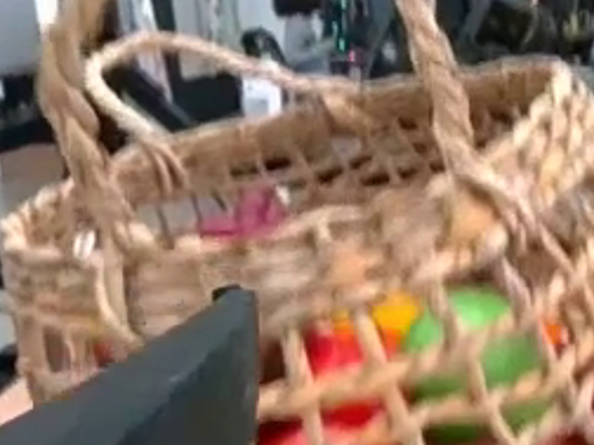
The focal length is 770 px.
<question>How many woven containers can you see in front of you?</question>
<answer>There is one woven container.</answer>
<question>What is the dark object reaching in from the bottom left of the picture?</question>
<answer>It looks like a finger of your gripper.</answer>
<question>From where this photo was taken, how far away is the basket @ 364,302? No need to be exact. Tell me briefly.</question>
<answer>Roughly 23 centimetres from the viewpoint.</answer>
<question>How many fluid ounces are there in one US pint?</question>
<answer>There are 16 US fluid ounces in one US pint.</answer>
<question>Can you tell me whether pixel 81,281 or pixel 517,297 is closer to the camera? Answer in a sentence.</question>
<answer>It looks like pixel 517,297 is nearer.</answer>
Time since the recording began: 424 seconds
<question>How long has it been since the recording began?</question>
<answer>It has been 424 seconds since the recording began.</answer>
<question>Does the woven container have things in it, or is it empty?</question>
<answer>It has things in it.</answer>
